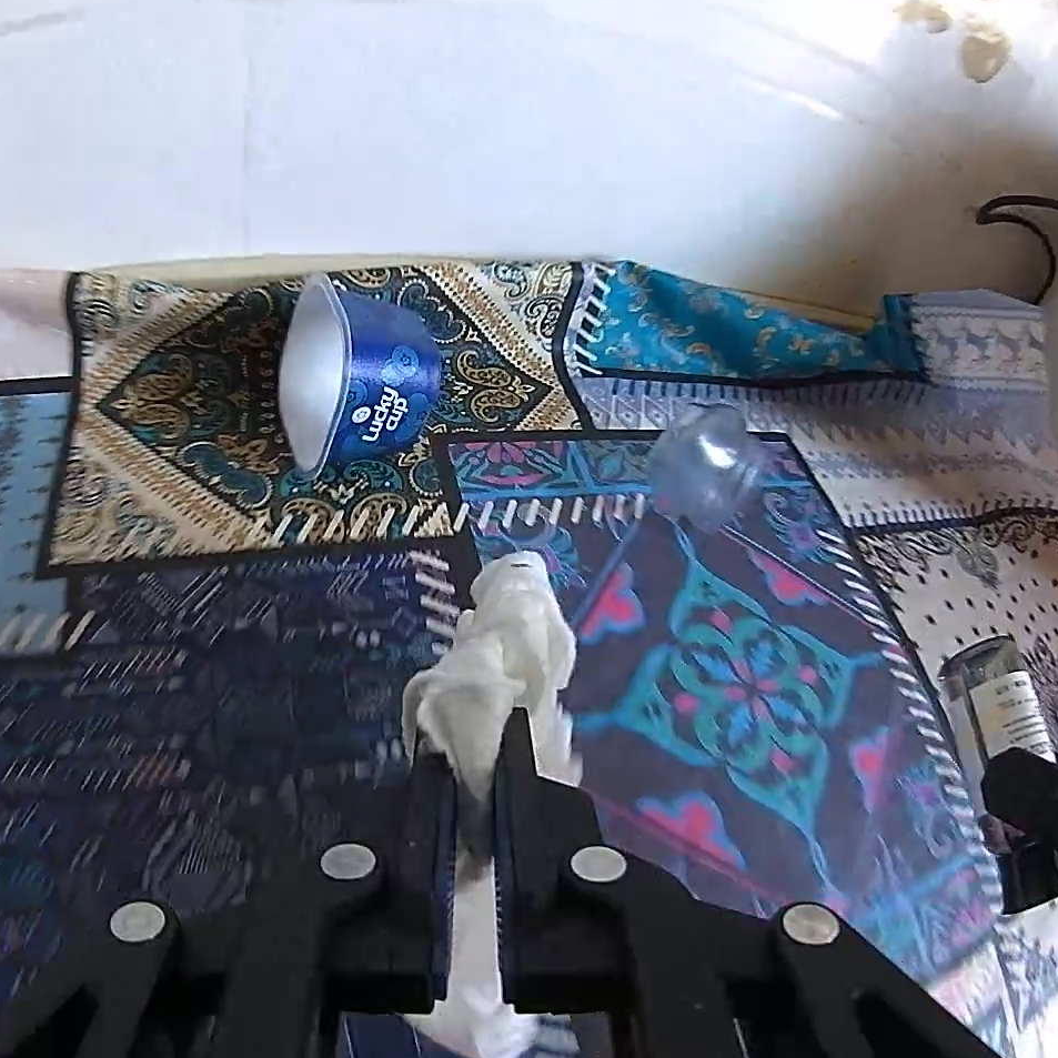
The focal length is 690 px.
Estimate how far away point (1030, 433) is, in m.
0.29
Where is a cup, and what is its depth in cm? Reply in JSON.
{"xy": [361, 372], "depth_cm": 24.4}
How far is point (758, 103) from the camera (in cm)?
28.1
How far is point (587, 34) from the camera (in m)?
0.24
